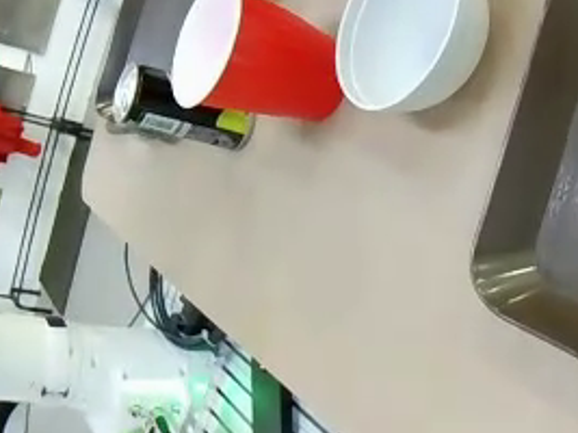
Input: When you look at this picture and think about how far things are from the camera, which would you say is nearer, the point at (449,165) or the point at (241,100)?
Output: the point at (449,165)
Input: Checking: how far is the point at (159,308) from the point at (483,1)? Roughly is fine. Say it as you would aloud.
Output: seventy-three centimetres
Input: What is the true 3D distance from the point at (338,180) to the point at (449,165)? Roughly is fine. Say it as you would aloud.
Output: eleven centimetres
